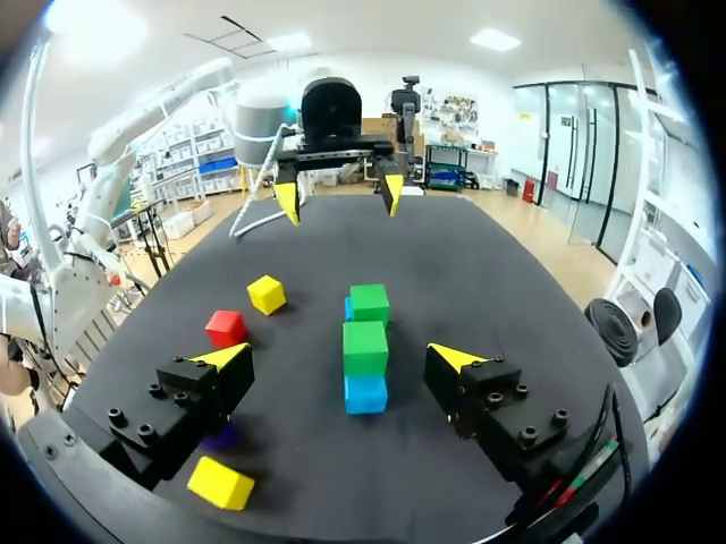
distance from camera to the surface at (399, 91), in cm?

196.4cm

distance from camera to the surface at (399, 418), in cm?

15.6cm

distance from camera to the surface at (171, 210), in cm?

340.2cm

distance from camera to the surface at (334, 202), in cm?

61.0cm

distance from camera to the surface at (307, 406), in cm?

16.9cm

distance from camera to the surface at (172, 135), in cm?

353.7cm

